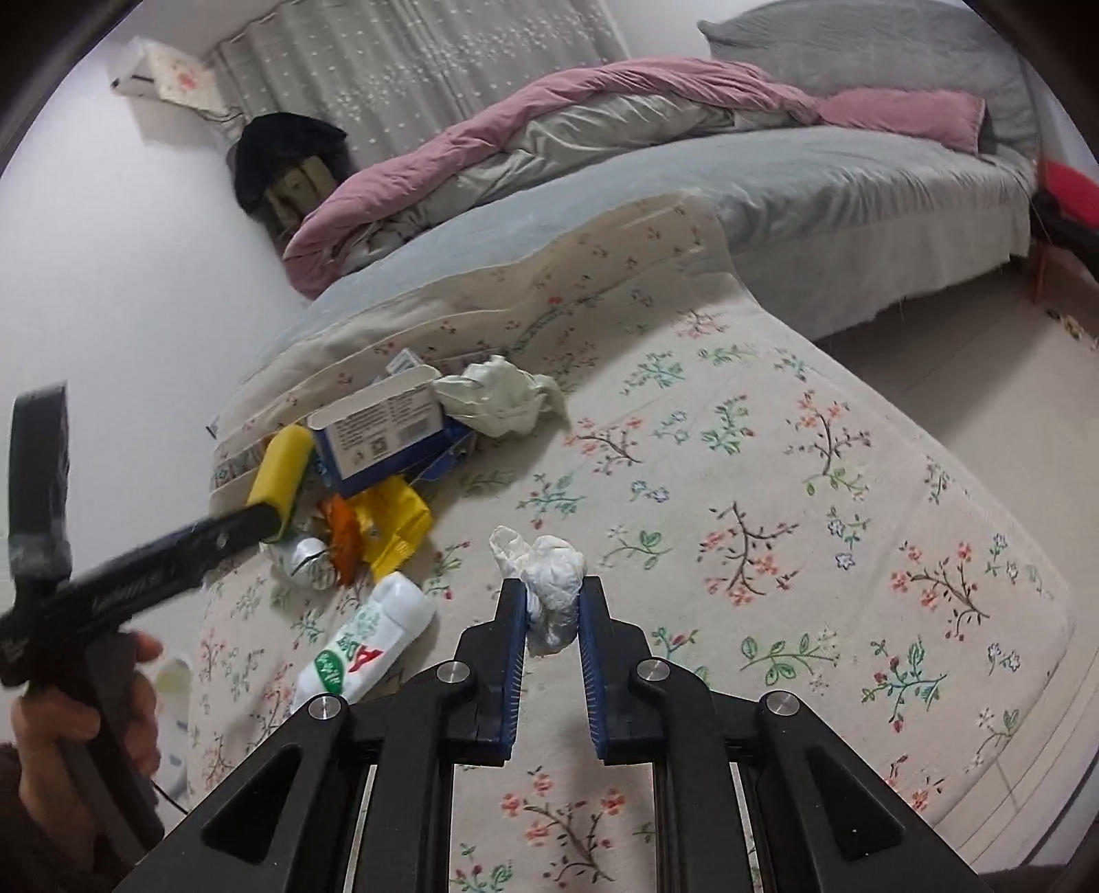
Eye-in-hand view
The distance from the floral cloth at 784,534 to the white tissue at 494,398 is 0.186 meters.
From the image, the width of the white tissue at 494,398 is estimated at 0.051 meters.
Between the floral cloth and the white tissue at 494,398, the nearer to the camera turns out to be the floral cloth.
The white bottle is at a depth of 0.205 meters.
